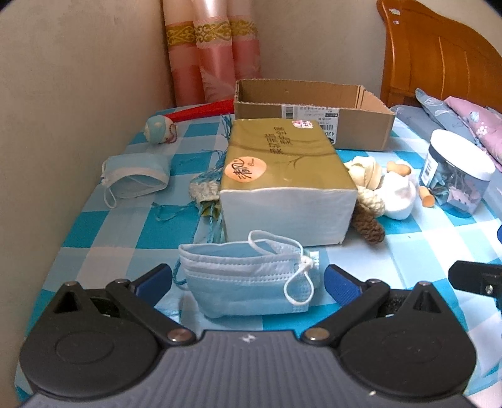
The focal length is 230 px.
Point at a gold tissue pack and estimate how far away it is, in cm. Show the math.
Position in the image: (282, 176)
Edges: (221, 178), (355, 186)
Apparent size = √((355 − 221)² + (186 − 178)²) = 134 px
Real size ≈ 9.3 cm
Depth = focal length × real size / apparent size = 230 × 9.3 / 134 = 16.0 cm
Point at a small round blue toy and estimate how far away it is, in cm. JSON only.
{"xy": [160, 129], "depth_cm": 32.2}
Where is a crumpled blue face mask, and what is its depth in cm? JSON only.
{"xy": [251, 276], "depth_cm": 12.5}
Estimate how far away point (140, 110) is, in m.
0.413
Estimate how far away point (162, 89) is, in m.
0.520
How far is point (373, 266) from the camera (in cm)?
16.6
